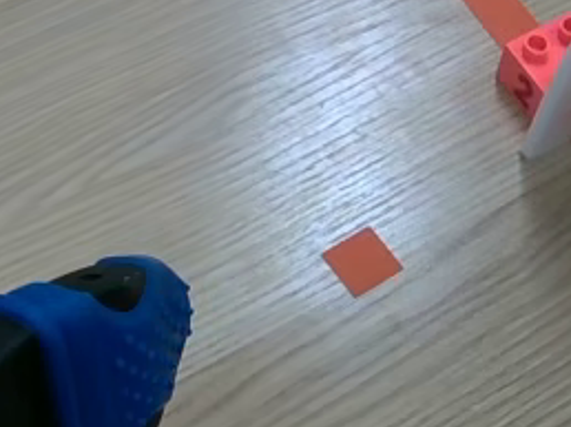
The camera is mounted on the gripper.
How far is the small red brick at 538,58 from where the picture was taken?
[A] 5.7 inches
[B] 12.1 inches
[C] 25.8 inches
B
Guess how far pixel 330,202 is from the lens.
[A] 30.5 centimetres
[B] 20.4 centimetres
A
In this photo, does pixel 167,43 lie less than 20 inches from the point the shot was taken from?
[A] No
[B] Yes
B
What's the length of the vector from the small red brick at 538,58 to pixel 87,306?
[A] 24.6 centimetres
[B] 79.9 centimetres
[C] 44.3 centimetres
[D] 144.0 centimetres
A
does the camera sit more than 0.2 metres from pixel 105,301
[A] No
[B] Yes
A
